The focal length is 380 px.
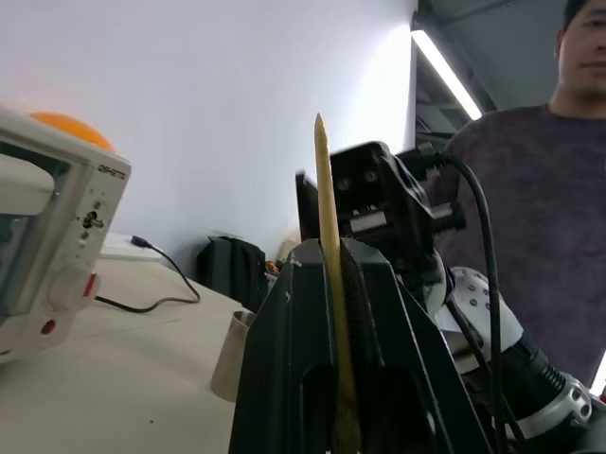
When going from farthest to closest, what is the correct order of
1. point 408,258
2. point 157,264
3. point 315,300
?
point 157,264, point 408,258, point 315,300

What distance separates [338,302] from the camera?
3.07 inches

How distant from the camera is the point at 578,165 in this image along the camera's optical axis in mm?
651

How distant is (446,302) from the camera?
0.263 m

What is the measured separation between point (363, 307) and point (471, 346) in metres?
0.235

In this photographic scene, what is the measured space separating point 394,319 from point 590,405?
0.322 m

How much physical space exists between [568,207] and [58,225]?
755mm

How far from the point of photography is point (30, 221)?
0.267 meters

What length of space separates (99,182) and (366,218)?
21.9 cm

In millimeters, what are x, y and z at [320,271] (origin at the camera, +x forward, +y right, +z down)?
(73, 4, 8)

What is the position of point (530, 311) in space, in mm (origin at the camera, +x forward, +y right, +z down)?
(654, 418, 145)

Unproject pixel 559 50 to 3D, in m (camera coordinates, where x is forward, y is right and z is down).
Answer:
(0.751, 0.545, -0.378)

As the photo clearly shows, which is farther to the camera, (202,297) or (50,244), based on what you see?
(202,297)

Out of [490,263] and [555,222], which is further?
[555,222]

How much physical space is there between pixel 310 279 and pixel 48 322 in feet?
1.019

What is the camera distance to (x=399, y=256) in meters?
0.194

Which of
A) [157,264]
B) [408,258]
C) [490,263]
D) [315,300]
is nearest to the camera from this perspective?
[315,300]

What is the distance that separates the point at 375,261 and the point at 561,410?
0.297 meters

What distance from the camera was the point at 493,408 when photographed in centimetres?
26.3

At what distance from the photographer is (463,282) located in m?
0.280

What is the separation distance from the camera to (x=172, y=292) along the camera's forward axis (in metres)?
0.658

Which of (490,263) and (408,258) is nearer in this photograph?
(408,258)

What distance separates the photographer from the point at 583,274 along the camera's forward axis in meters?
0.622
